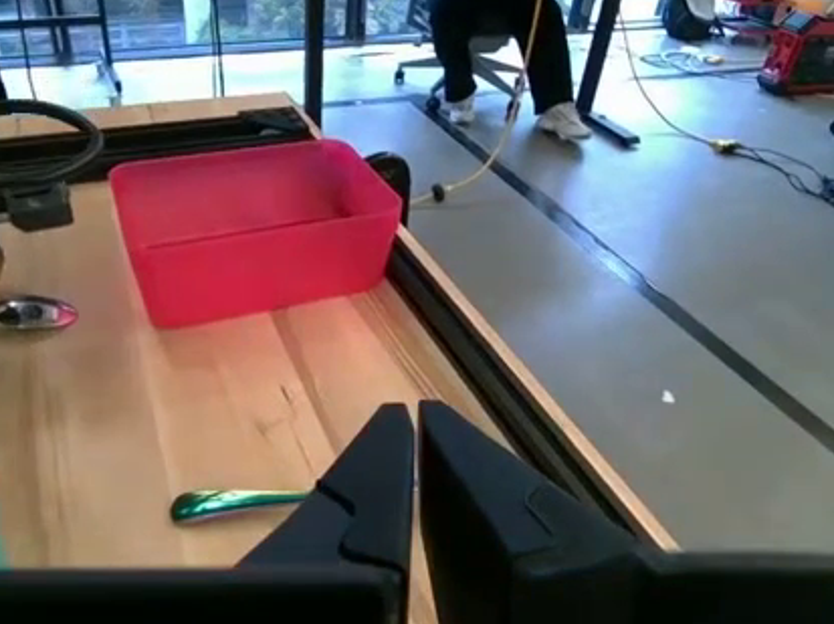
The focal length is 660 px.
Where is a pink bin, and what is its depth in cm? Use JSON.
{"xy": [311, 229], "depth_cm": 42.4}
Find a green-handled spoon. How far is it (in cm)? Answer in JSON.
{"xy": [200, 505], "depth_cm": 32.4}
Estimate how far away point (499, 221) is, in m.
2.323
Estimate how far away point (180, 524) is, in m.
0.319
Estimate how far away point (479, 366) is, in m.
0.402
